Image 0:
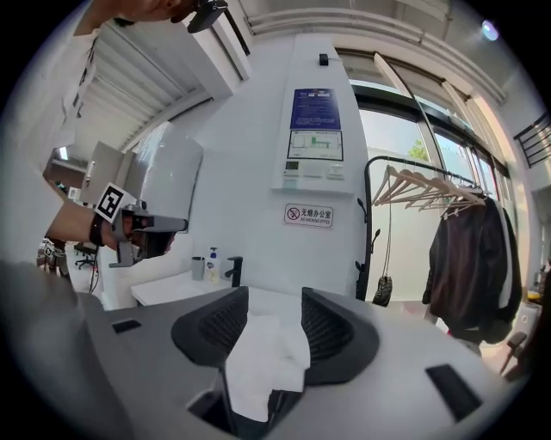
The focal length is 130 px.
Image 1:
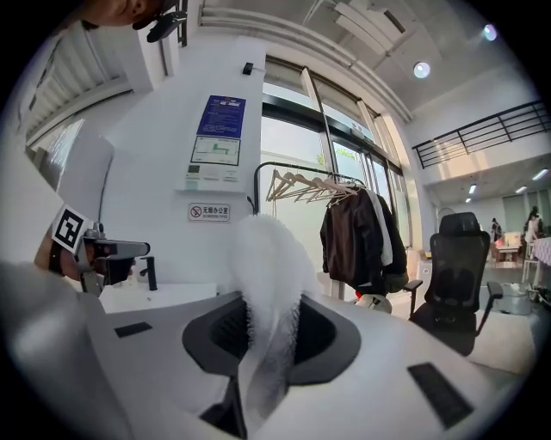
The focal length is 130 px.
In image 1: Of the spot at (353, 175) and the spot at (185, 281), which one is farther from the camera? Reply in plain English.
Farther: the spot at (353, 175)
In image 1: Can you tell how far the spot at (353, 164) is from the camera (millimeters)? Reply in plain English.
The camera is 1673 millimetres from the spot at (353, 164).
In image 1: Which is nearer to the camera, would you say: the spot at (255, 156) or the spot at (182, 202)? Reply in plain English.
The spot at (182, 202) is in front.
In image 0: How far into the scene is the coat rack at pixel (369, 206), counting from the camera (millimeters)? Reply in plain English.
It's about 509 millimetres away.
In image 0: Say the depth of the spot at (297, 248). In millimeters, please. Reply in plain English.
I'd say 643 millimetres.
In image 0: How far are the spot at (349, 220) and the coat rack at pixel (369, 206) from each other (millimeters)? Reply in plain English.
Around 111 millimetres.
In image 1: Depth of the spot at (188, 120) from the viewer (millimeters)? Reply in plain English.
I'd say 676 millimetres.
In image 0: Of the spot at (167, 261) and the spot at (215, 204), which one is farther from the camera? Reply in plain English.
The spot at (215, 204) is further away.
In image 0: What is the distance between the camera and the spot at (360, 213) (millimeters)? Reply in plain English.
Its depth is about 558 millimetres.
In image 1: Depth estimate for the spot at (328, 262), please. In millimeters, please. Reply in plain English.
Somewhere near 1066 millimetres.
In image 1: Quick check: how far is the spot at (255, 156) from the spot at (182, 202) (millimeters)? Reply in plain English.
546 millimetres or so.
